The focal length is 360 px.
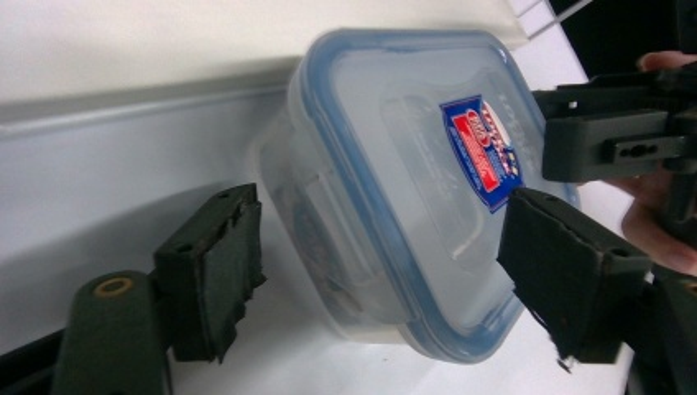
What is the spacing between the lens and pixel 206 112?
0.385 feet

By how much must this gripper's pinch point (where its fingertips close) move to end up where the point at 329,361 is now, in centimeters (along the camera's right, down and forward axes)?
(-1.6, 4.7, 0.5)

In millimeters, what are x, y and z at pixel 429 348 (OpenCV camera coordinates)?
(20, 37, 89)

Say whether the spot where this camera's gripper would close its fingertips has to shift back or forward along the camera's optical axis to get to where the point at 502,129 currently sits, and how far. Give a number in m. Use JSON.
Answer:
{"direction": "forward", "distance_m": 0.024}

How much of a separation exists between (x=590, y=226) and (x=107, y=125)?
0.122m

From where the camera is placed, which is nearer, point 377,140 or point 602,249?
point 602,249

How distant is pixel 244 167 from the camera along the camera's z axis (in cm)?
12.0

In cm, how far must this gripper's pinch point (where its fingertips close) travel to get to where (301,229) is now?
2.5

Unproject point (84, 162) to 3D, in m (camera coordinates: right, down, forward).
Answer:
(-0.068, -0.009, 0.092)

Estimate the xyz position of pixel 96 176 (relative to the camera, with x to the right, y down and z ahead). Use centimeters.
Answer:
(-6.6, -0.5, 9.2)

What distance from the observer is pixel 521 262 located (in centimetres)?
8.6

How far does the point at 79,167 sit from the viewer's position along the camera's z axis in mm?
91

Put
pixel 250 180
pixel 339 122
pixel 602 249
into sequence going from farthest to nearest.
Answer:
pixel 250 180
pixel 339 122
pixel 602 249

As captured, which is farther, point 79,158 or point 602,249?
point 79,158

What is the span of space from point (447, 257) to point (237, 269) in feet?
0.179

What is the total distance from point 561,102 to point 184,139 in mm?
189

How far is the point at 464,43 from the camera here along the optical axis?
0.459 ft

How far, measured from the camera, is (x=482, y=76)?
14.1 centimetres

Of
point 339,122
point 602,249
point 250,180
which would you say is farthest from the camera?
point 250,180

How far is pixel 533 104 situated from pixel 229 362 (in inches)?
6.27

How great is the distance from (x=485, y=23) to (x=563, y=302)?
0.837 feet

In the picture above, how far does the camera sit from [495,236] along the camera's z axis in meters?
0.108

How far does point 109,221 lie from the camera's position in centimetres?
9.1

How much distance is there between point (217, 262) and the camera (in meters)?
0.068

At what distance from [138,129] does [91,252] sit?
0.037 m

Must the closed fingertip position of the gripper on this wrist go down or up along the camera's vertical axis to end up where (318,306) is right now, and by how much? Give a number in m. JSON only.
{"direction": "down", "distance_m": 0.030}
